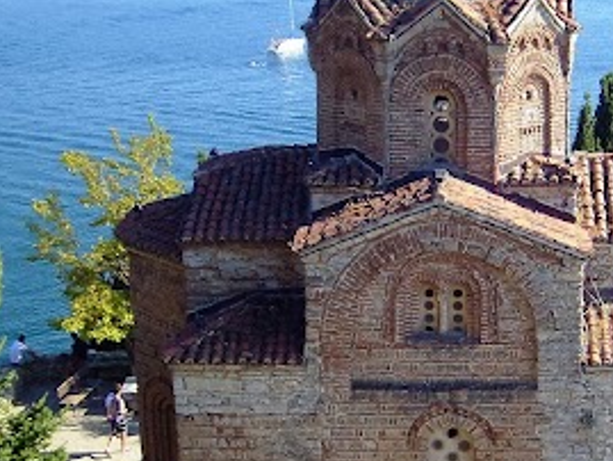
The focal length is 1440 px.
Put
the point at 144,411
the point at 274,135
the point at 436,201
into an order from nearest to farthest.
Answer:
the point at 436,201, the point at 144,411, the point at 274,135

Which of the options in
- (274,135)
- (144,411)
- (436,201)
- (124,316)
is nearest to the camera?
(436,201)

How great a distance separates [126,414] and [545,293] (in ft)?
42.1

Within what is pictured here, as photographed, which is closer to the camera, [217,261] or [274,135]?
[217,261]

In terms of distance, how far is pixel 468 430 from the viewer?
2024 cm

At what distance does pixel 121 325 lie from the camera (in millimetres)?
33322

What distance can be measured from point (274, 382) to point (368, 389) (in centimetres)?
132

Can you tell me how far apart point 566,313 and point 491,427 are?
79.6 inches

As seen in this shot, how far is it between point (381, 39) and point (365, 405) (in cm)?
516

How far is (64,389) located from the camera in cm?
3259

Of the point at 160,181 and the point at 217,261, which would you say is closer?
the point at 217,261

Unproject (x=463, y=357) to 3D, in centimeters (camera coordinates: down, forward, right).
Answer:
(176, 1996, 219)

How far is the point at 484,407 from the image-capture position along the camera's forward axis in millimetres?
20058

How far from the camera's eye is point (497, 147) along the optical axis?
68.8ft

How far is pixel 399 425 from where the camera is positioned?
20.3 meters

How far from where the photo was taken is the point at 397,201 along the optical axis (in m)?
19.7

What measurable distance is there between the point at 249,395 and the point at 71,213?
1553 inches

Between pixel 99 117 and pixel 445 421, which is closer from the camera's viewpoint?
pixel 445 421

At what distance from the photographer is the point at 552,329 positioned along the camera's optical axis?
64.2 feet

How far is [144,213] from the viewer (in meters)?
23.3

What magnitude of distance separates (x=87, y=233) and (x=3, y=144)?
43.0ft

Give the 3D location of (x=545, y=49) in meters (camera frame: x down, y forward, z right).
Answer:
(-2.70, 21.38, 3.55)

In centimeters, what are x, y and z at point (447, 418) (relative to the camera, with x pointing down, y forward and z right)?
(266, 2023, 199)
